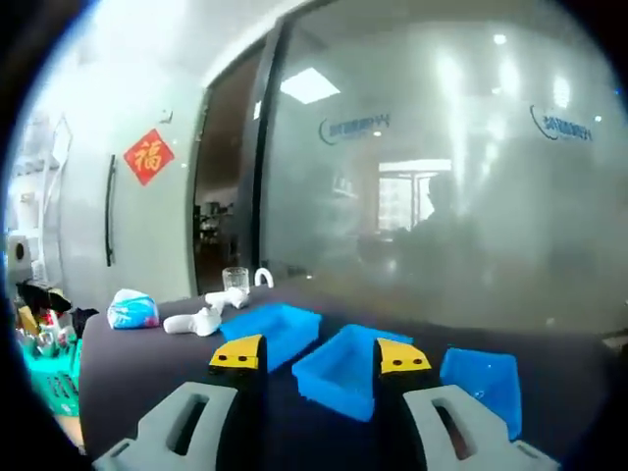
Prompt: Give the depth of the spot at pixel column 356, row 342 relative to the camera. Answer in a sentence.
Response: The spot at pixel column 356, row 342 sits about 33.3 centimetres away.

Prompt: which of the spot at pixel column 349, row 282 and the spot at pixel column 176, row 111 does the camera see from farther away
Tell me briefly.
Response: The spot at pixel column 176, row 111, I'd say.

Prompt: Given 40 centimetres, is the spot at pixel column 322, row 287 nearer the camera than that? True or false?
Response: False

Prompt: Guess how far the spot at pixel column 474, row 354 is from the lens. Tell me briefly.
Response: 21.6 centimetres, roughly.

